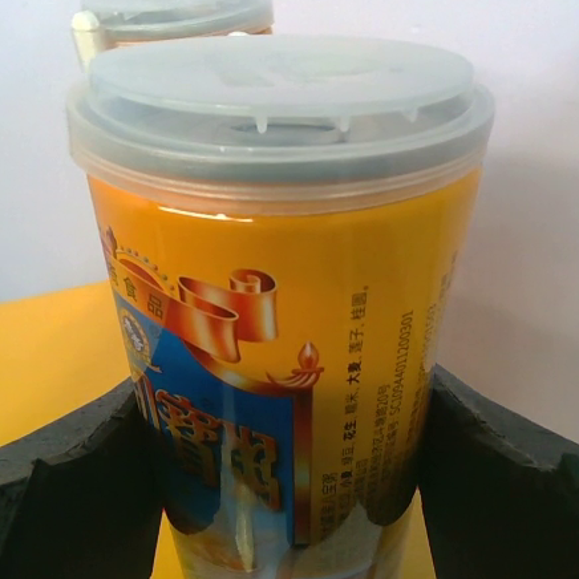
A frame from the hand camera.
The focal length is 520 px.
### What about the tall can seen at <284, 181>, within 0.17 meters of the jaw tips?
yes

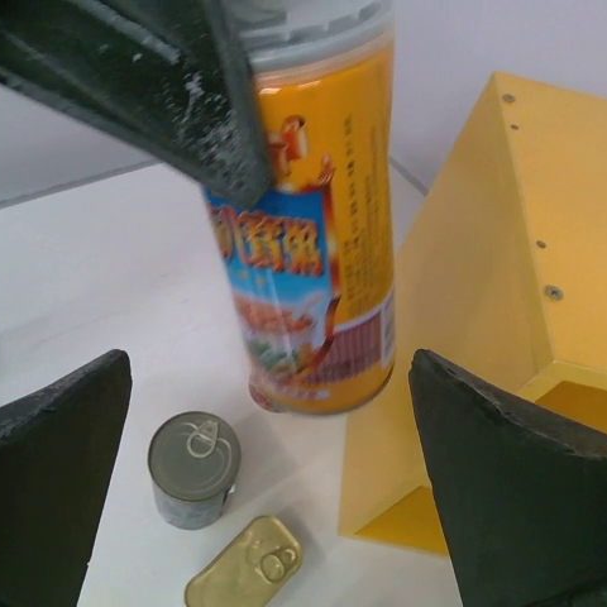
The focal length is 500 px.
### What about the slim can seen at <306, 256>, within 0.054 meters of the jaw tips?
yes

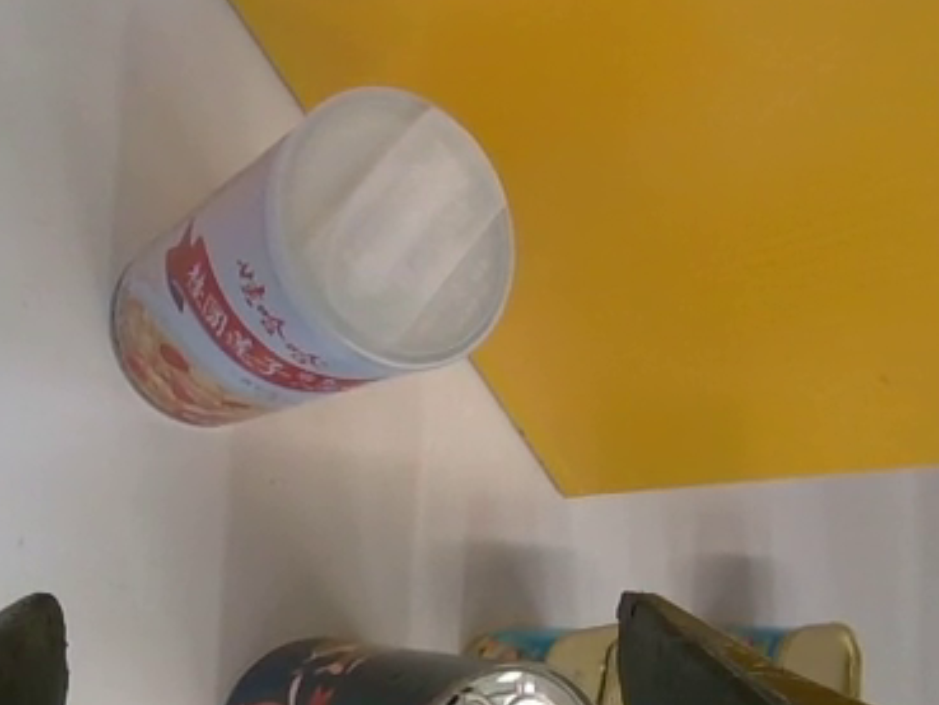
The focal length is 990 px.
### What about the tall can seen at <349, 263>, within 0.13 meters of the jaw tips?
yes

